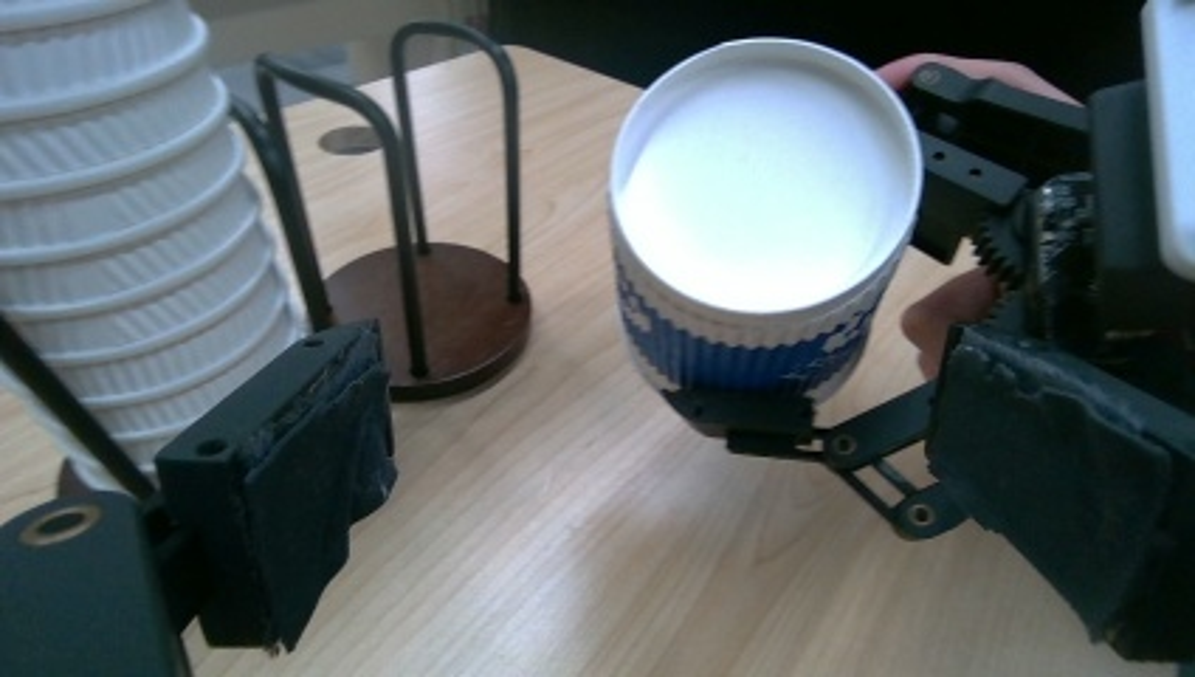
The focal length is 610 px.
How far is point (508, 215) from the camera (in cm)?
27.3
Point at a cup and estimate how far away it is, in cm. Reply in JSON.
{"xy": [765, 165], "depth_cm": 13.5}
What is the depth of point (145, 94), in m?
0.131
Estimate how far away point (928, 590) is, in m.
0.219
